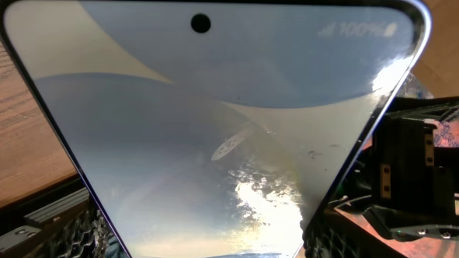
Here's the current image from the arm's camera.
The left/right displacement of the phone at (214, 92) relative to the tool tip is 0.2 centimeters to the right.
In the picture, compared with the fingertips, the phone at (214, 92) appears higher.
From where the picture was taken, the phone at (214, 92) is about 5.9 centimeters away.
